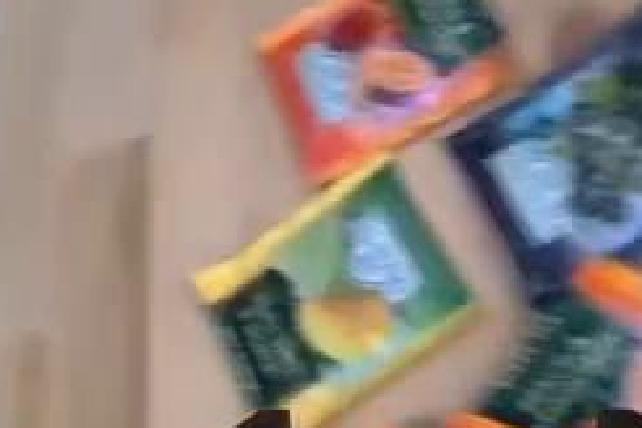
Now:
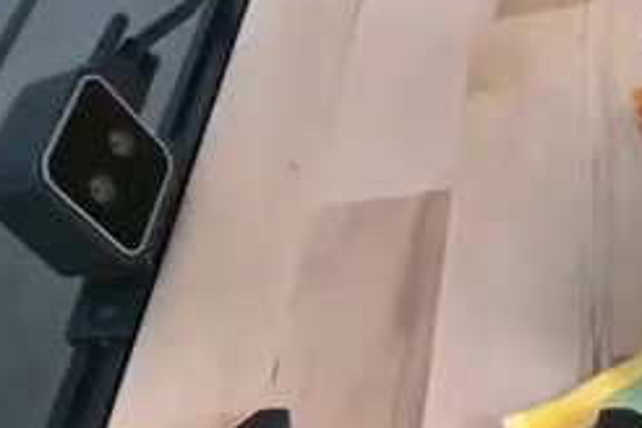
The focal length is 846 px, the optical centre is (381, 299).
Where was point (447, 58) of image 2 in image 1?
[138, 15]
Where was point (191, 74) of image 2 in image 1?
out of view
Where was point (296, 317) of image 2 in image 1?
[59, 255]
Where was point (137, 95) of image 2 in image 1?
out of view
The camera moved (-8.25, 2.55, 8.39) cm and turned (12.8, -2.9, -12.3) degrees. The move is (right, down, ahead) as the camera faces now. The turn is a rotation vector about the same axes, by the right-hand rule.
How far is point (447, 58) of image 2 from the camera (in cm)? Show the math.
Match in image 1: (138, 15)
Lens distortion: small
With the camera's turn undone = (138, 15) rotated by (-12.8, 2.9, 12.3) degrees = (237, 177)
Parallax in x = 237 - 447 = -210 px
Pixels from centre = 237 - 381 = -144 px
Depth = (focal length · move right - pixels from centre · move ahead) / parallax = (846 · (-8.25) - (-144) · 8.39) / (-210) = (-6979.5 - (-1208.16)) / (-210) = -5771.34 / (-210) = 27.5 cm
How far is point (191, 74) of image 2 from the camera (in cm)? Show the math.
Match in image 1: out of view, so can't triangulate
Depth by eye ≈ 31.7 cm
